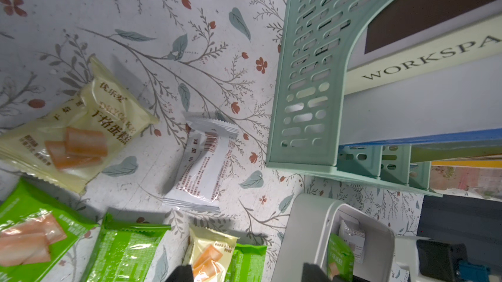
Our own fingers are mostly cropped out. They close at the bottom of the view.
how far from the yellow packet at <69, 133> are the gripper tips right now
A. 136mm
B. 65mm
A.
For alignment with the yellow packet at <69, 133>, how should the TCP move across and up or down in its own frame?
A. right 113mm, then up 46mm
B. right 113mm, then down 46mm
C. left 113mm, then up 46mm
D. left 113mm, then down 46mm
C.
